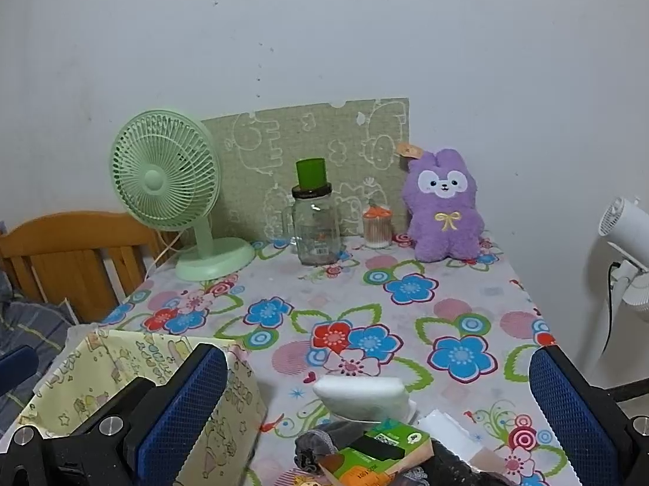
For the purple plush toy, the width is 12.0 centimetres.
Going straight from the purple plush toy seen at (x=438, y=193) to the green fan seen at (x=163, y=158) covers 47.2 centimetres.
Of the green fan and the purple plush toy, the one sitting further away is the purple plush toy.
